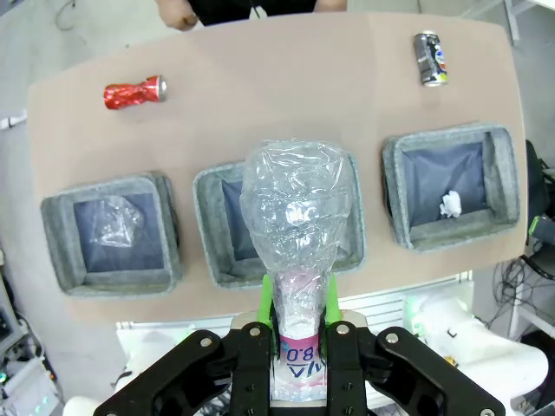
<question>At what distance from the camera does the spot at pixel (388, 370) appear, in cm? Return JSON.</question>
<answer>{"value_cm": 9.5}</answer>
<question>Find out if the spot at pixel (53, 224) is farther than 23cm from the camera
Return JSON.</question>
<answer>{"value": true}</answer>
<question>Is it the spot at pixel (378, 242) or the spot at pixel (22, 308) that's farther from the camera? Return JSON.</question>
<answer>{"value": "spot at pixel (22, 308)"}</answer>
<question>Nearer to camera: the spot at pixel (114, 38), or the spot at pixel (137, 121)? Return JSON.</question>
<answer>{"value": "spot at pixel (137, 121)"}</answer>
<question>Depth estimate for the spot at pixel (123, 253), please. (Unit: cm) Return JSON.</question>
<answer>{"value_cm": 61.3}</answer>
